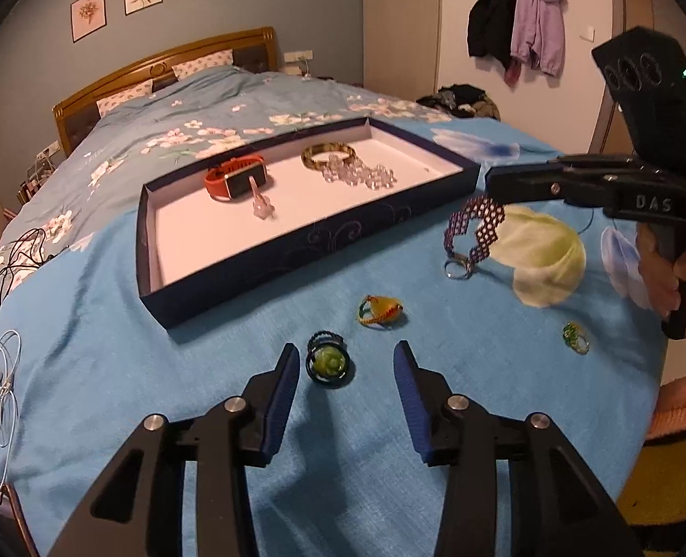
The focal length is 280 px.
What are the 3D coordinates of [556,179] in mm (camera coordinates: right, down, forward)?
(110, -51, 109)

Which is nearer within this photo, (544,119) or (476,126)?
(476,126)

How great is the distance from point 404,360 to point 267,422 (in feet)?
0.187

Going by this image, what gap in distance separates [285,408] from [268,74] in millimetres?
2053

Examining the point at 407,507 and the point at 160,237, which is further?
the point at 160,237

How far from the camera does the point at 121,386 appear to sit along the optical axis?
124 mm

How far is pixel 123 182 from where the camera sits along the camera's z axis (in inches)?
16.44

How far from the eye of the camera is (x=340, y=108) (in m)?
0.835

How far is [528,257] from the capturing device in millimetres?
194

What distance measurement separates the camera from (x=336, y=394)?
0.130 metres

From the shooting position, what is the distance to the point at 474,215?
0.155 meters

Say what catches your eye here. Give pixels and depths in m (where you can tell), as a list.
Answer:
- tray [231, 278]: 0.162 m
- purple bracelet [474, 227]

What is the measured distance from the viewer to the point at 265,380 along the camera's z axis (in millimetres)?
92

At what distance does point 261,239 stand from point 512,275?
0.627 feet

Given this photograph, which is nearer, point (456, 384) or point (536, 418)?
point (536, 418)

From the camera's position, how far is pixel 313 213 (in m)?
0.232

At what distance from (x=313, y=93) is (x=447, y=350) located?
3.846ft

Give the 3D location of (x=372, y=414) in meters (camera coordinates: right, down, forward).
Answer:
(0.014, 0.064, 0.123)
